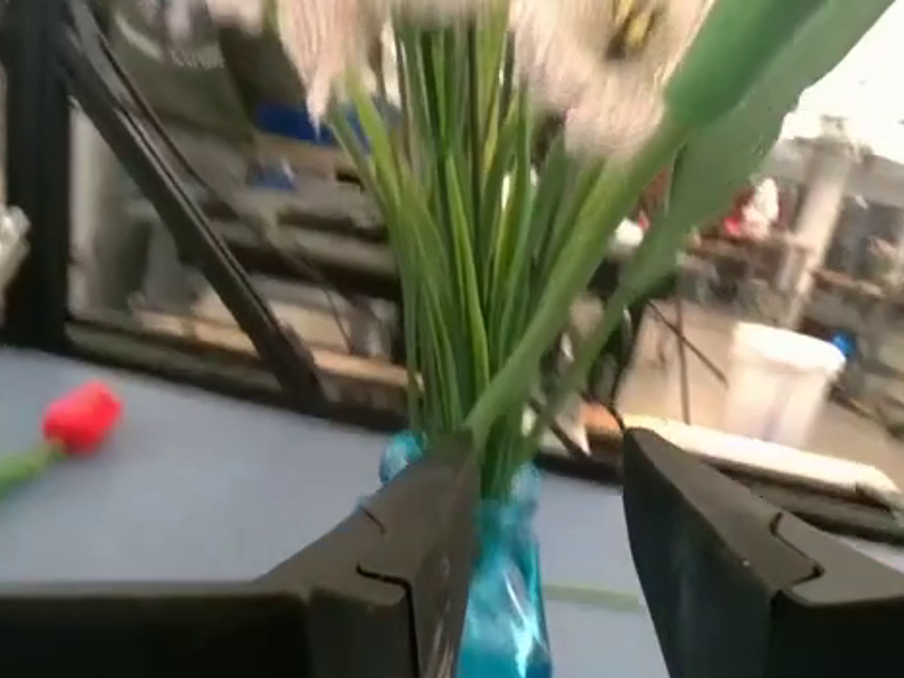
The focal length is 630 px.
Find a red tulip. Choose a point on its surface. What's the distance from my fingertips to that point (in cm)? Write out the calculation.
Where the fingertips would meet: pixel (553, 457), depth: about 10.9 cm
Red tulip: pixel (82, 417), depth: about 36.1 cm
Ahead = object depth - fingertip depth = 36.1 - 10.9 = 25.2 cm
Right of the fingertips: about -25.1 cm
Down from the fingertips: about 2.0 cm
Distance = sqrt(ahead^2 + right^2 + down^2) = sqrt(25.2^2 + (-25.1)^2 + 2.0^2) = 35.6 cm
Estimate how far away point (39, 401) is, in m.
0.410
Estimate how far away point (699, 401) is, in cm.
311.3
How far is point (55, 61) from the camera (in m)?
0.423
